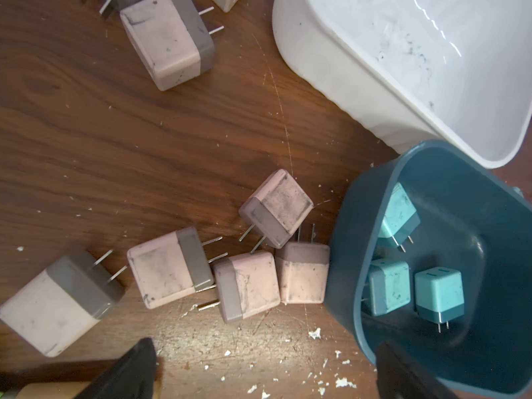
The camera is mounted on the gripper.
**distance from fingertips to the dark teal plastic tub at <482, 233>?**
~12.1 in

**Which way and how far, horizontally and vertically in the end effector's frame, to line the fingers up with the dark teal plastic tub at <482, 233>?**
10.2 in to the right, 2.0 in down

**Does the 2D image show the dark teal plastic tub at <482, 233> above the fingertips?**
Yep

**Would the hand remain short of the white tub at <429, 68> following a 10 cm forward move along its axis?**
Yep

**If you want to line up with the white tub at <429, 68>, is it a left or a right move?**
Right

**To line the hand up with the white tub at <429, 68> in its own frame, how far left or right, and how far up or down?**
7.1 in to the right, 4.3 in up

